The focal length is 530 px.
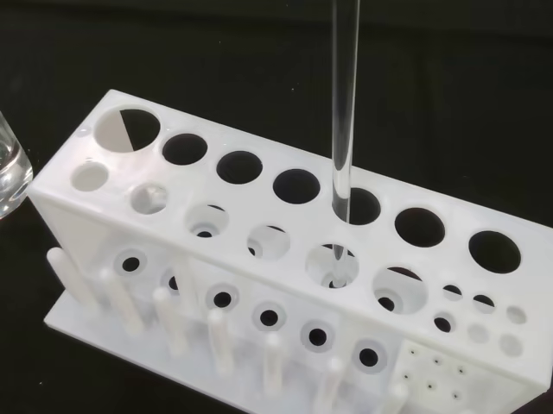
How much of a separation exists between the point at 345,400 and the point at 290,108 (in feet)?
0.690

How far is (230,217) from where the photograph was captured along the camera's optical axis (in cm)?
22.8

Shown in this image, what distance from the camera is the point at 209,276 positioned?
30.1 centimetres

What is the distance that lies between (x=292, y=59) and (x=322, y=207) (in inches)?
8.62

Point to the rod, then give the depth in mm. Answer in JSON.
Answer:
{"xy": [345, 113], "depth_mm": 191}

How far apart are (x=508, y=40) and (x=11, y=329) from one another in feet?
1.359

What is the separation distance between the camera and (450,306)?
8.12 inches

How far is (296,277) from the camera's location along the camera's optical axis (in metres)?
0.211

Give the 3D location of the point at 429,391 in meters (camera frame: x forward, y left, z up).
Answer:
(0.258, -0.072, -0.089)

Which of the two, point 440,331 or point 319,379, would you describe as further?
point 319,379

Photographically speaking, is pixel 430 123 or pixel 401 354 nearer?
pixel 401 354

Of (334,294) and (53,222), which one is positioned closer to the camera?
(334,294)

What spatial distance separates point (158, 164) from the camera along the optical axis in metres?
0.244

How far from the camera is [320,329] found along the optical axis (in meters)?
0.289

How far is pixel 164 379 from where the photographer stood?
0.903 feet

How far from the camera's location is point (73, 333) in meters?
0.285

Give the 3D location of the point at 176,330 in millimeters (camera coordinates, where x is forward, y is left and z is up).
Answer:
(254, 49, -59)

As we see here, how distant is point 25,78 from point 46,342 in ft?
0.698
